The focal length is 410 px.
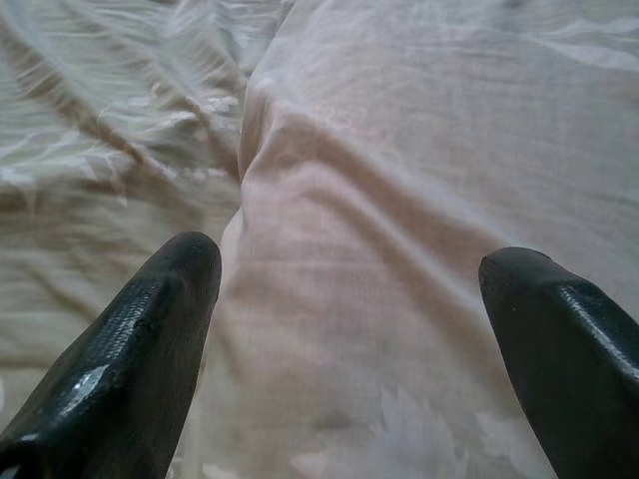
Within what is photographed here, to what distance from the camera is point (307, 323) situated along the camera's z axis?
15.7 cm

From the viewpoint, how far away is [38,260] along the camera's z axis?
25.2 centimetres

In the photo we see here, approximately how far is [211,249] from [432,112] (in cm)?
15.6

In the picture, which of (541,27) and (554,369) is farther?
(541,27)

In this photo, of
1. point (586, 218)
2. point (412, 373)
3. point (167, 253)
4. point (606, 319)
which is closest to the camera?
point (606, 319)

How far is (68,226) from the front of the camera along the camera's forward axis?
0.862 ft

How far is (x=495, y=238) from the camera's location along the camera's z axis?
0.550ft

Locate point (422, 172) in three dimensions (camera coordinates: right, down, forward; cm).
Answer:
(4.6, -3.1, 18.6)

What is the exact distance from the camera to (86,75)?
0.33m

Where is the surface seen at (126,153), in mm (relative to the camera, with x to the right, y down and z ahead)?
(-143, -62, 287)

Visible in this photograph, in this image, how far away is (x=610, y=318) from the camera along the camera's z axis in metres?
0.06

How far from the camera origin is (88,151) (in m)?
0.29

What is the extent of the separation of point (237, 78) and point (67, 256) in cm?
19.5

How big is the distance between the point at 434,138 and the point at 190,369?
164 mm

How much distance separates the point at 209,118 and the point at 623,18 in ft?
0.95

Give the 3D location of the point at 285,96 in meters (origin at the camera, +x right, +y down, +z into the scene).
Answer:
(-0.021, -0.079, 0.221)

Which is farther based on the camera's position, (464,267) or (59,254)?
(59,254)

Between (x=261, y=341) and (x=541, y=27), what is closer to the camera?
(x=261, y=341)

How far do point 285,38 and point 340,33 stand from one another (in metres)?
0.05

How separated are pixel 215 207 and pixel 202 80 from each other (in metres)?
0.13

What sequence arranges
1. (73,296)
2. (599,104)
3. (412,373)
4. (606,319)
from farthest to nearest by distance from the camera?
(73,296)
(599,104)
(412,373)
(606,319)

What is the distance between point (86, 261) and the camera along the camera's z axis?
0.26 m

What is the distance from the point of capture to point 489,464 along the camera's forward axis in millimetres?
135
